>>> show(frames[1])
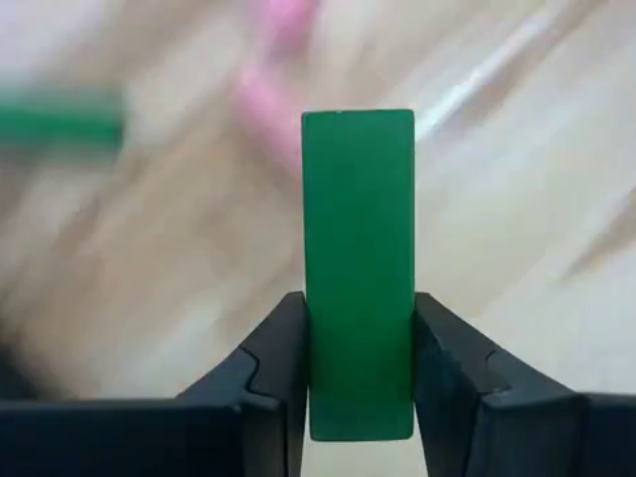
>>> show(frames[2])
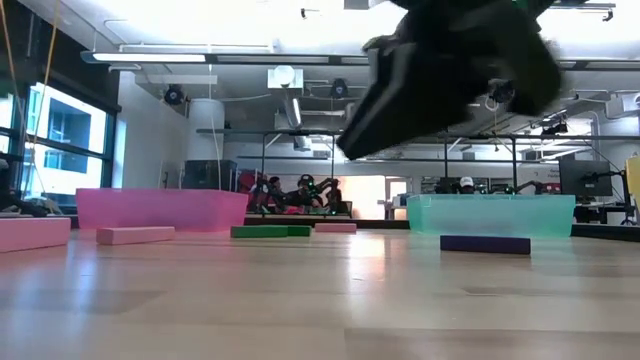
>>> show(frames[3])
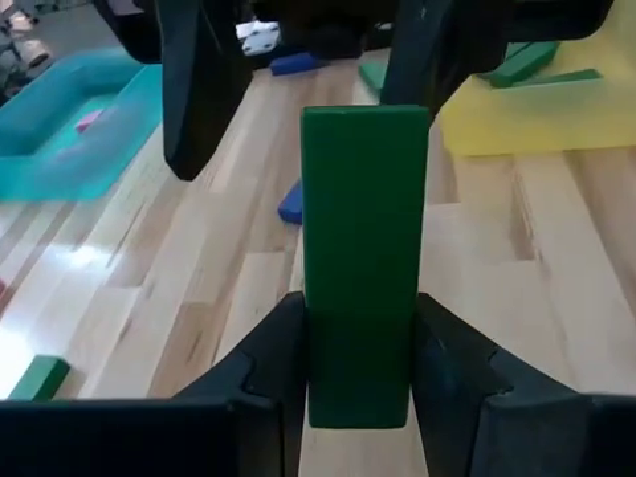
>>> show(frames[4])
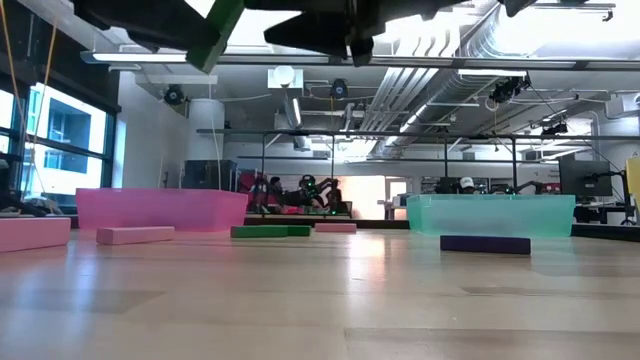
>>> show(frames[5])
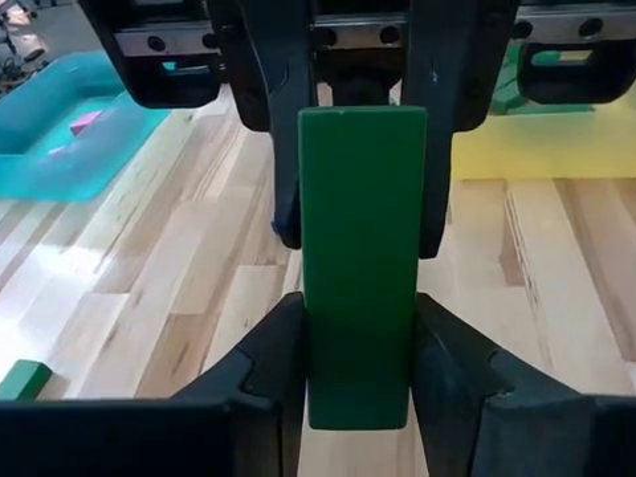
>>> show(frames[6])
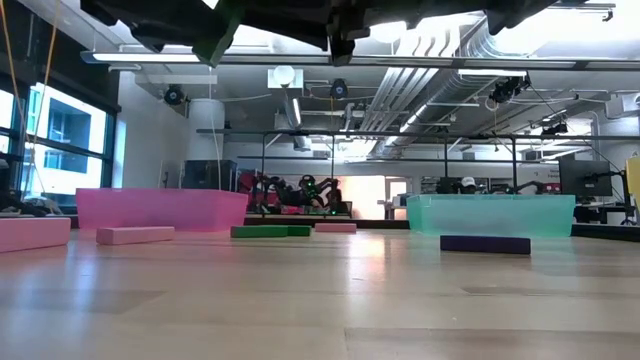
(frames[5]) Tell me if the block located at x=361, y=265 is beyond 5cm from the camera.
yep
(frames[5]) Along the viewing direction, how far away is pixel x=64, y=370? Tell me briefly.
Close to 31.2cm.
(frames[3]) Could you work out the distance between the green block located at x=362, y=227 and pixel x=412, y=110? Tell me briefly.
Roughly 2.4cm.
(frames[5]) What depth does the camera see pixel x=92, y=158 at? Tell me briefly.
Estimated at 45.8cm.
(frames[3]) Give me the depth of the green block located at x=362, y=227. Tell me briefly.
The depth is 8.8cm.
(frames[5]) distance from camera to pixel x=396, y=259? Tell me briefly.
Around 9.0cm.
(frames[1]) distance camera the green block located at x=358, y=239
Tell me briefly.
That's 8.7cm.
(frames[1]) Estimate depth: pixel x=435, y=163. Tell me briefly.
Maybe 22.4cm.
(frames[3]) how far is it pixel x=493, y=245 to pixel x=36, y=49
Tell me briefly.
My estimate is 449.7cm.
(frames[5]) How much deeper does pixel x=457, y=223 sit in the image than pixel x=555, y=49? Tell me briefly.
The gap is 20.8cm.
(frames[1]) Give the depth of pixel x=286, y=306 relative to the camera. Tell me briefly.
Close to 9.7cm.
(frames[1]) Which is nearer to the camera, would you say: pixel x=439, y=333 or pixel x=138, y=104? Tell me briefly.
Closer: pixel x=439, y=333
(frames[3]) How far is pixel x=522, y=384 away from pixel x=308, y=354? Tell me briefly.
Roughly 4.7cm in a straight line.
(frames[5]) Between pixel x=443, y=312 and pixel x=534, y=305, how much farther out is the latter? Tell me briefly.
Roughly 19.4cm farther from the camera.
